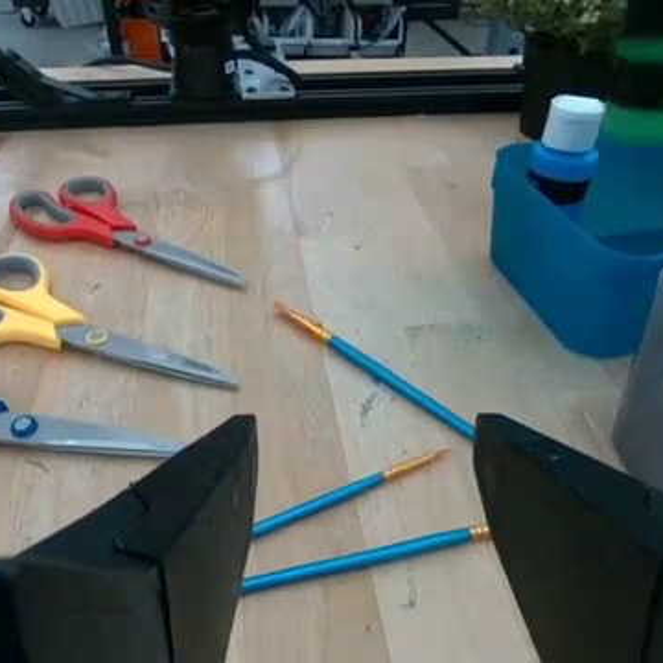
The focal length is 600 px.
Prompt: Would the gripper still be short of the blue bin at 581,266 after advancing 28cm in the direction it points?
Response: no

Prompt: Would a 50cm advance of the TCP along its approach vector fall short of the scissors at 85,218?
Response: no

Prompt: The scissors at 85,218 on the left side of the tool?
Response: yes

